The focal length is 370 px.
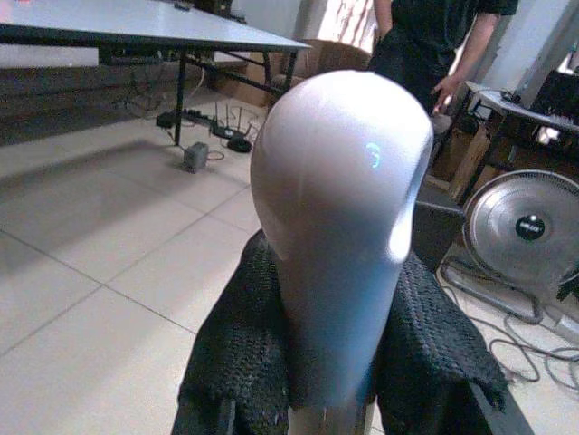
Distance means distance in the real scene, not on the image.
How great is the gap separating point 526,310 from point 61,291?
4.925 ft

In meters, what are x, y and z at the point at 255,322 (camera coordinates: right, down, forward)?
(-0.006, 0.017, 0.060)

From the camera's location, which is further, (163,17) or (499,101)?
(499,101)

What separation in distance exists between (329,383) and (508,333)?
138.9 cm

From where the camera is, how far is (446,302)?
0.065 metres

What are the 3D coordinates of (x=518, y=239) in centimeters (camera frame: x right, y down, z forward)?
(78.8, 7.5, 127.6)

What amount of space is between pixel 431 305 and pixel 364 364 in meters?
0.016

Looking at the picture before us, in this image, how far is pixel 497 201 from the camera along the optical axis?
130.8cm

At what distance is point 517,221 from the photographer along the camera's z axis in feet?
4.173

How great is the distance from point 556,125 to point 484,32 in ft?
1.391

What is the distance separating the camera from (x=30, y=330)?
826 mm

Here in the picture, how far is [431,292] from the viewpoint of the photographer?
0.216 ft

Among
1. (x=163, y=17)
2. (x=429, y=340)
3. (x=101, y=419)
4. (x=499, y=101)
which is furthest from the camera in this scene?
(x=499, y=101)

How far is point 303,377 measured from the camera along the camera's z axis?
0.067 metres

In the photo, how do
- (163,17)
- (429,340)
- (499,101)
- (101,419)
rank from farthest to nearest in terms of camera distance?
(499,101) > (163,17) > (101,419) > (429,340)

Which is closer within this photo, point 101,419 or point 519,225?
point 101,419

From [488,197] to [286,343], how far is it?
1.451 m

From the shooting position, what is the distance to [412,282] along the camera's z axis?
0.217 feet

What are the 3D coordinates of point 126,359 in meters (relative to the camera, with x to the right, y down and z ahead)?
(-0.372, 0.316, 0.824)

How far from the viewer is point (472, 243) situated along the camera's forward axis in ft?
4.420

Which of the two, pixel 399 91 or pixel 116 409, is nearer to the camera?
pixel 399 91

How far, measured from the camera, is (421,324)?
0.061 metres

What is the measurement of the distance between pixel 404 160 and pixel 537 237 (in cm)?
144.7
